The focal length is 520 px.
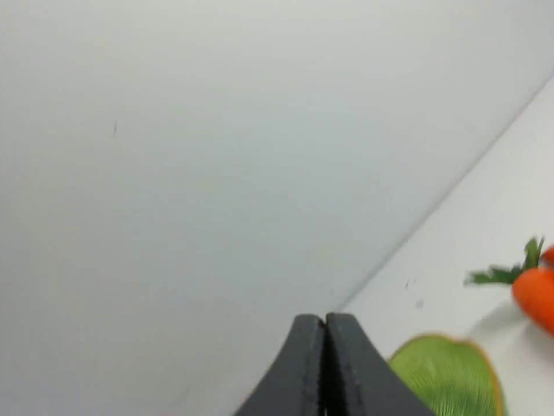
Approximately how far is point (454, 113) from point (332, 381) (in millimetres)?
536

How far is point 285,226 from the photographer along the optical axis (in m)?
0.558

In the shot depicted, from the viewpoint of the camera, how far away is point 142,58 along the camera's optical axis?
0.483 m

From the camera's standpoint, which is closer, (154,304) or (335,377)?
(335,377)

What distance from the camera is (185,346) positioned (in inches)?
21.92

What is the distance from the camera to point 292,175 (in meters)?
0.549

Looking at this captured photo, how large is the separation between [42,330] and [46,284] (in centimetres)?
4.6

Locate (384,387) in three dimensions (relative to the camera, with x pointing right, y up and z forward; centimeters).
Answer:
(1.7, -2.8, 8.2)

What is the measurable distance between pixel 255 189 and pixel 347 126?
11.8 centimetres

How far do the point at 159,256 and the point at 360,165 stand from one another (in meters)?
0.231

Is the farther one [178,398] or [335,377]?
[178,398]

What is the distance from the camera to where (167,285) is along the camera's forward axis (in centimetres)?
53.8

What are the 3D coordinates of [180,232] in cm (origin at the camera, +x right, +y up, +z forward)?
(-9.6, -2.5, 52.8)

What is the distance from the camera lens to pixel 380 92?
554 mm

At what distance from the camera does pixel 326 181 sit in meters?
0.560

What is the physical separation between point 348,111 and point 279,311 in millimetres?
228

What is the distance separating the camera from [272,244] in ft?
1.831

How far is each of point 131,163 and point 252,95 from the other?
0.436 feet

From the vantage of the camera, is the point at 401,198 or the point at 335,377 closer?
the point at 335,377

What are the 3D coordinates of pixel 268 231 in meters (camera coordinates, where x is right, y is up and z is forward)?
(-0.009, -0.025, 0.555)

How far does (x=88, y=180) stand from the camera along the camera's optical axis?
495mm
